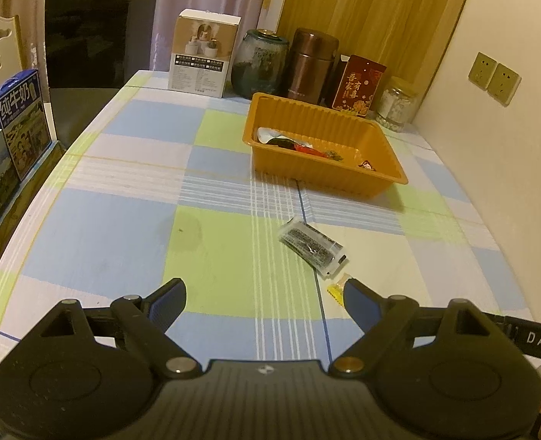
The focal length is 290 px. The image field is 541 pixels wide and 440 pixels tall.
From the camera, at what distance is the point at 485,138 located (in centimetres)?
53.7

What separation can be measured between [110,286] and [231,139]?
0.338m

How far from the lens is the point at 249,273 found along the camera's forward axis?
0.322m

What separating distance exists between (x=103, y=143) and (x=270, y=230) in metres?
0.315

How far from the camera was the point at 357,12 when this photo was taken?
0.576 metres

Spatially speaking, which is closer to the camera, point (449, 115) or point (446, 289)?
point (446, 289)

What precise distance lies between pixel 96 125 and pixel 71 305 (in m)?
0.482

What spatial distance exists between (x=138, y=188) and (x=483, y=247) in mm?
637

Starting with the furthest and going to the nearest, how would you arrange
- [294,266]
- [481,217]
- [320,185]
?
[481,217], [320,185], [294,266]

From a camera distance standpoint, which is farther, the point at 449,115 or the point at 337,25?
the point at 449,115

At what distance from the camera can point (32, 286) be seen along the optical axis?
0.223 metres

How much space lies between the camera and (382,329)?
7.6 centimetres

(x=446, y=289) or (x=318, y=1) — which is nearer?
(x=446, y=289)

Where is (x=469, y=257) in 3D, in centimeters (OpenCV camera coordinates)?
(37.0, 7.1, 43.6)

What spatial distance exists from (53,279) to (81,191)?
0.141 metres

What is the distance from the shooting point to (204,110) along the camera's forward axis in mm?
555

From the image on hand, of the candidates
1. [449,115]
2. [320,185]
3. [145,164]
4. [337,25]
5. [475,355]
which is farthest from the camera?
[449,115]

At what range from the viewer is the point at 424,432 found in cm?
3.7

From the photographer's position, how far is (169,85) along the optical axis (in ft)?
1.909

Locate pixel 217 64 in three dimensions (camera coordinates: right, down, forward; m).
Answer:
(-0.115, -0.338, 0.554)

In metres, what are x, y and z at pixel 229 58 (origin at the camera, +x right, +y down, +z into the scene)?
(-0.088, -0.349, 0.549)

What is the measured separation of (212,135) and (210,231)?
0.226 m

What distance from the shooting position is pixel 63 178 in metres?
0.335
